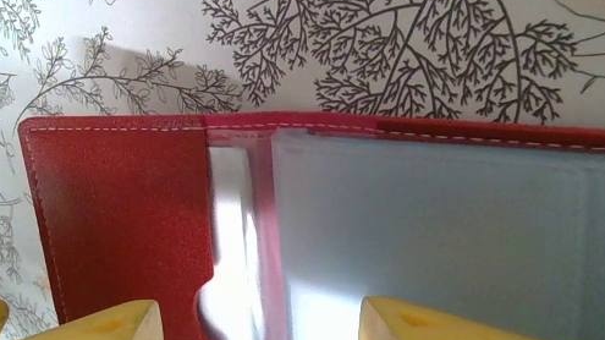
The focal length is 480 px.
**The card holder at x=119, y=213 within 0.036 m of the fingers' ends?**
no

